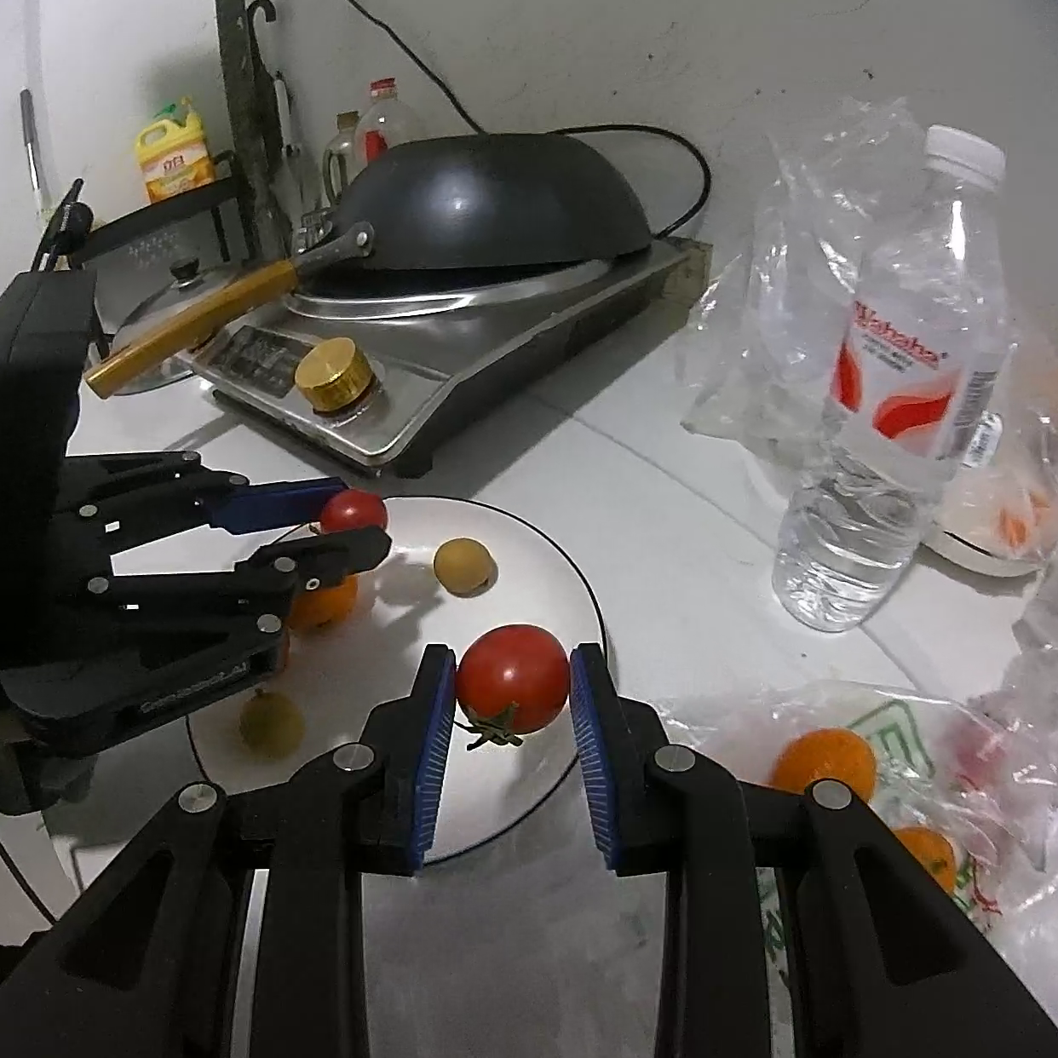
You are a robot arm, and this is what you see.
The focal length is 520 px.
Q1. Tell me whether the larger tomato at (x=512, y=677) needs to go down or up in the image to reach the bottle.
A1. up

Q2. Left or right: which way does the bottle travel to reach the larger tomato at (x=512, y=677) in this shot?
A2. left

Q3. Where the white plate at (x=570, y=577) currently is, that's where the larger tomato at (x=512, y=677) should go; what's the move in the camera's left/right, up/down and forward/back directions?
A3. right by 0.025 metres, then up by 0.011 metres, then forward by 0.106 metres

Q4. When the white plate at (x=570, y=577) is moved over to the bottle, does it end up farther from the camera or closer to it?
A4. closer

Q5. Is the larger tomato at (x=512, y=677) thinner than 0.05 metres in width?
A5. yes

